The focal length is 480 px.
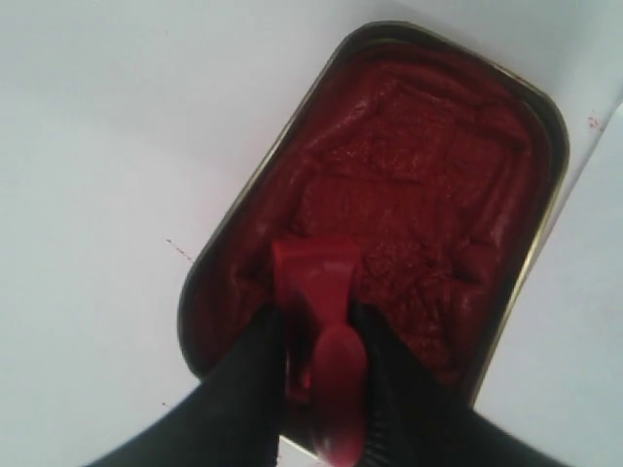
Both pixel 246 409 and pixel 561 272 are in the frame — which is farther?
pixel 561 272

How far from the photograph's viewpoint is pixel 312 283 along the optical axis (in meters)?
0.108

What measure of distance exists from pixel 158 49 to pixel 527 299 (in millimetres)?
172

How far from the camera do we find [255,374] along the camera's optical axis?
0.082 meters

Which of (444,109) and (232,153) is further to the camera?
(232,153)

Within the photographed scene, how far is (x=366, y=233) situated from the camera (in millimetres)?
167

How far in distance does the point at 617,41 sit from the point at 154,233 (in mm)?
189

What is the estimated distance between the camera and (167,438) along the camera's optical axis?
0.064 metres

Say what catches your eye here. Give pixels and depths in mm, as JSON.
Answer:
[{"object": "red stamp", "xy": [313, 277], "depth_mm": 109}]

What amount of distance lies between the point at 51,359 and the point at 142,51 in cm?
13.4

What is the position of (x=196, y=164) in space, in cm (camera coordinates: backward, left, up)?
(-18.9, 4.5, 1.8)

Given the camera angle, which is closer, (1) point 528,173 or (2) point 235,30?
(1) point 528,173

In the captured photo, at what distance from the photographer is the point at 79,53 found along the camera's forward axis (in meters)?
0.198

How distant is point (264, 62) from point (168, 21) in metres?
0.043

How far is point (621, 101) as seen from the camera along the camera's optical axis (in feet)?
0.572

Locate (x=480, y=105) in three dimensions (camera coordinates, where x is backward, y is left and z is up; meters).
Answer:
(-0.162, -0.057, 0.036)

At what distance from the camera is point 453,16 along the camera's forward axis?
18.0 centimetres

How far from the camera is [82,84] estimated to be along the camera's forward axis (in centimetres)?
19.7
